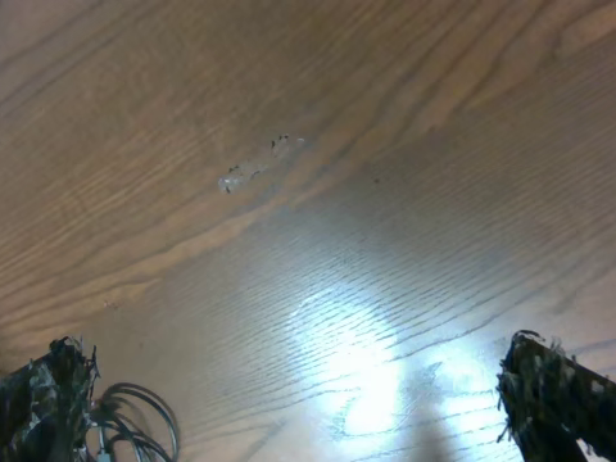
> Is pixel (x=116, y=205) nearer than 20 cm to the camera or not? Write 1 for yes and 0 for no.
0
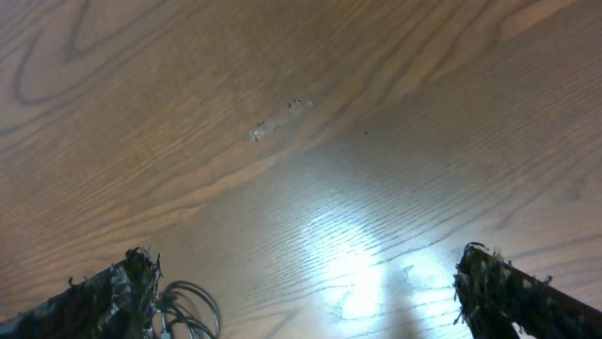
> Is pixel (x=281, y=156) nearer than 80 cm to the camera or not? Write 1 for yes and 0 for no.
1
